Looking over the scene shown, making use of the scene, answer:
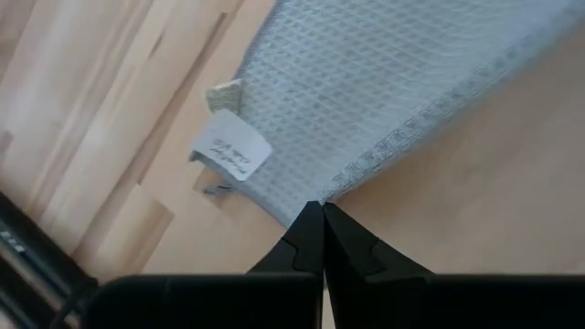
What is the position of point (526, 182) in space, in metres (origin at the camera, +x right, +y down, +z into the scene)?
(0.142, 0.009, 0.180)

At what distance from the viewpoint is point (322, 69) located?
198mm

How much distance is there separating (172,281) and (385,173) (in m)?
0.181

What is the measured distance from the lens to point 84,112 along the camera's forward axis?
0.852 ft

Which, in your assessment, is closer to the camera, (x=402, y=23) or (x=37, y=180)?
(x=402, y=23)

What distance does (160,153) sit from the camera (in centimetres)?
24.2

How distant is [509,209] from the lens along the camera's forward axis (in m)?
0.183

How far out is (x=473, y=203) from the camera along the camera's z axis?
188 millimetres

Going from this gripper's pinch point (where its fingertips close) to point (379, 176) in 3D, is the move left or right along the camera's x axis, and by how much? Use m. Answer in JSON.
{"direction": "right", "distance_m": 0.047}

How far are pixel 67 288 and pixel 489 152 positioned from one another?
0.348 m

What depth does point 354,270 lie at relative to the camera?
0.064 m

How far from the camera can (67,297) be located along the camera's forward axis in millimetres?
254

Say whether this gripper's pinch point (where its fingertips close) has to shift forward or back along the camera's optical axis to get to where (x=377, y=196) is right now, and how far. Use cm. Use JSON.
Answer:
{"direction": "forward", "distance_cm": 9.3}

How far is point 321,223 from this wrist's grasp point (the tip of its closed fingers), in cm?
2.4

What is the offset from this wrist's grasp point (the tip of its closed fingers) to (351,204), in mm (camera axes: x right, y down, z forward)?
(29, 7, 97)

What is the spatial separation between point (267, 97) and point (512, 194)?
0.171 metres

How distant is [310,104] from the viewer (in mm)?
200

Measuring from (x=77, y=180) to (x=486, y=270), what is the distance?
33.4cm

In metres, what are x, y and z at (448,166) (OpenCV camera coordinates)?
(0.099, 0.000, 0.191)

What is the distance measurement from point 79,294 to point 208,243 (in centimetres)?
12.9

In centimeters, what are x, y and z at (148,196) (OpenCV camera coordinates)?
(-12.3, 2.5, 24.7)

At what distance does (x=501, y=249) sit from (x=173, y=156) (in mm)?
243

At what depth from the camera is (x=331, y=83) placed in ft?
0.642

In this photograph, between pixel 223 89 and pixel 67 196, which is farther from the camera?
pixel 67 196
